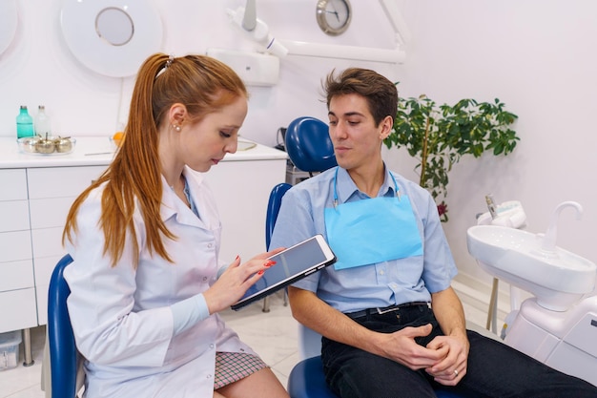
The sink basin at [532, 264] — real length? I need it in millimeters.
Estimated 329 mm.
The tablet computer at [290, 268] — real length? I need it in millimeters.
Estimated 234 mm.
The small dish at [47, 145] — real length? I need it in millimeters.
Estimated 172 mm.
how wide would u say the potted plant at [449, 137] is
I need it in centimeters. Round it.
The potted plant at [449, 137]: about 51 cm.
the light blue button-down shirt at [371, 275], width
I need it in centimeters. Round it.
About 44 cm.
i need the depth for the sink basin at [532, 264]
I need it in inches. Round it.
Roughly 66 in.
